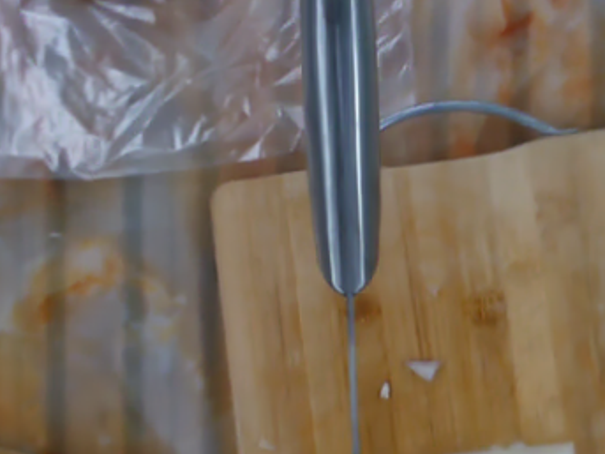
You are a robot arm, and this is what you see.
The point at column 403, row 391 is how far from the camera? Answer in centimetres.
38.3 centimetres.
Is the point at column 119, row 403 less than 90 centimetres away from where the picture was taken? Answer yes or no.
Yes.
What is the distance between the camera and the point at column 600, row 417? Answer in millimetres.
370 millimetres.
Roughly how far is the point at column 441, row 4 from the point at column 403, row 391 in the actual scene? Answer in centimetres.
19.6 centimetres.
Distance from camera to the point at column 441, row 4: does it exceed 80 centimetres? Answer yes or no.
No.
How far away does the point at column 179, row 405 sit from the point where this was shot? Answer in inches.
16.4 inches.
